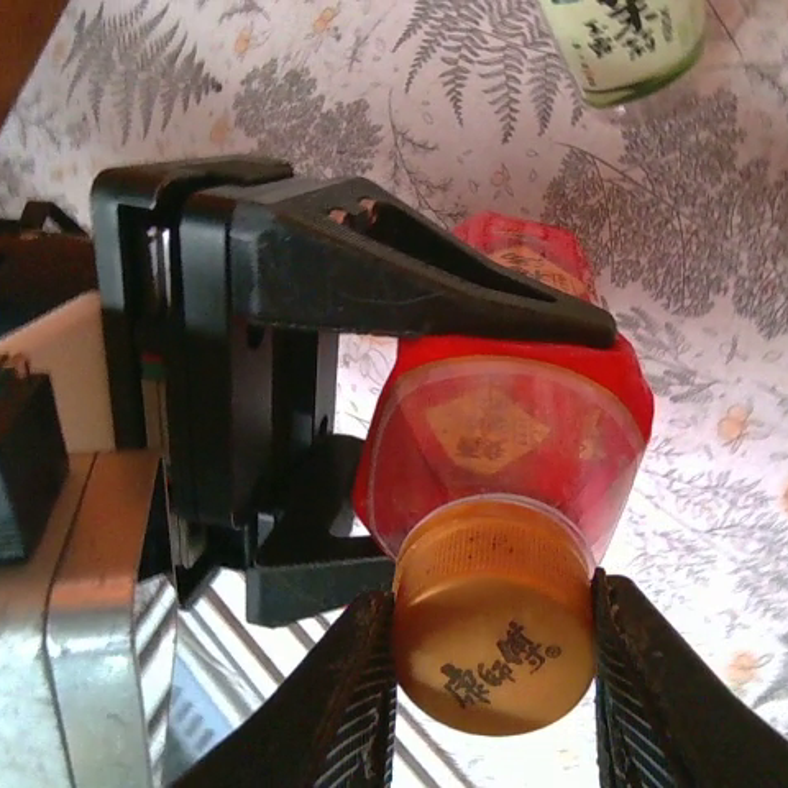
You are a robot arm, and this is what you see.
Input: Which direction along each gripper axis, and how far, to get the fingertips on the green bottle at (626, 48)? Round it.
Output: 2 inches to the right; 3 inches up; 8 inches forward
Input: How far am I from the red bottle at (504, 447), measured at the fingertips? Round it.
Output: 1 inch
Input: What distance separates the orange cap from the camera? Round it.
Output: 3 inches
